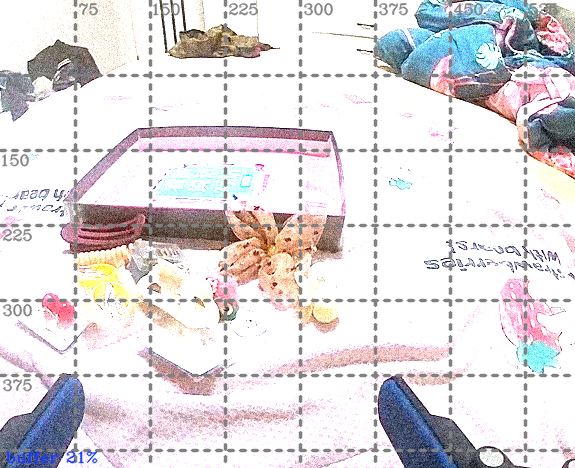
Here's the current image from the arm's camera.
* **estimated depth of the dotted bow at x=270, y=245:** 320 millimetres
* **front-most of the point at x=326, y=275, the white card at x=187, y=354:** The white card at x=187, y=354
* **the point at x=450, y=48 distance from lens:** 1026 millimetres
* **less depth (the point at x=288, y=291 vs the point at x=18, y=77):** The point at x=288, y=291
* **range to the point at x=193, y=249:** 342 millimetres
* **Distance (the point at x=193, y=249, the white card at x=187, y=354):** 137 millimetres
